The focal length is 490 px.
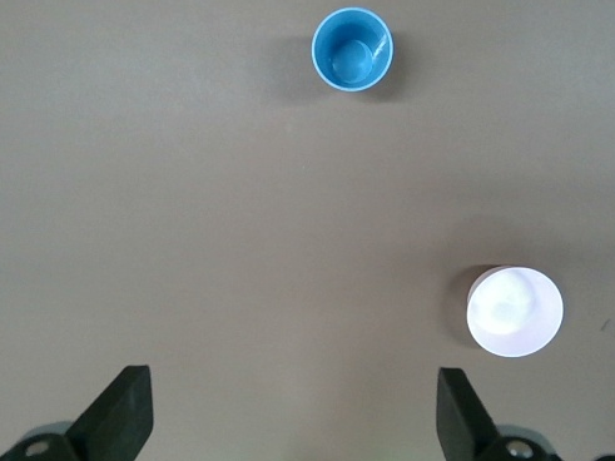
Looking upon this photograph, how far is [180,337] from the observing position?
689 mm

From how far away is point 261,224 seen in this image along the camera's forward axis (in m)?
0.643

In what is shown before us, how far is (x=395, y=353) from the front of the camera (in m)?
0.671

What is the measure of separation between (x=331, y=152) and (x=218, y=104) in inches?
6.07

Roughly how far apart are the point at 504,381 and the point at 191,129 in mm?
543

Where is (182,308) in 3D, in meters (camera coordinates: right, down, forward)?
(-0.172, 0.107, 0.679)

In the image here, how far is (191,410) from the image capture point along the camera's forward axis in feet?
2.345

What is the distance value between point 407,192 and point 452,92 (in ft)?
0.444

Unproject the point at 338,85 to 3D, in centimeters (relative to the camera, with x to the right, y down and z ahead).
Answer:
(3.4, -15.5, 51.4)

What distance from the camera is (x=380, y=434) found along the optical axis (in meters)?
0.701

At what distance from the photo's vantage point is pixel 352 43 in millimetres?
572

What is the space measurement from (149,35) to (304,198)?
279 mm

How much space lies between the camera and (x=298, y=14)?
1.897 ft

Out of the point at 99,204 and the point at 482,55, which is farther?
the point at 99,204

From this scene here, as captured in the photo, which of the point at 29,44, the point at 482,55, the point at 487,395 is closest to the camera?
the point at 482,55

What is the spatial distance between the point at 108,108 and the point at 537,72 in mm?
539

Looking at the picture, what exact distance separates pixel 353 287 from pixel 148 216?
0.290 m

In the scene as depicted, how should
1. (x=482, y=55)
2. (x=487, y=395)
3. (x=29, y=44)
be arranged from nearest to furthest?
(x=482, y=55) < (x=29, y=44) < (x=487, y=395)

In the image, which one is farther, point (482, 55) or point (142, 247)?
point (142, 247)

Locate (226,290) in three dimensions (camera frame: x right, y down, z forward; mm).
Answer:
(-110, 80, 668)

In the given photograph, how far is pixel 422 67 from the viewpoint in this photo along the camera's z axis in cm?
58.1

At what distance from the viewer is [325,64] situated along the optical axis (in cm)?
54.9
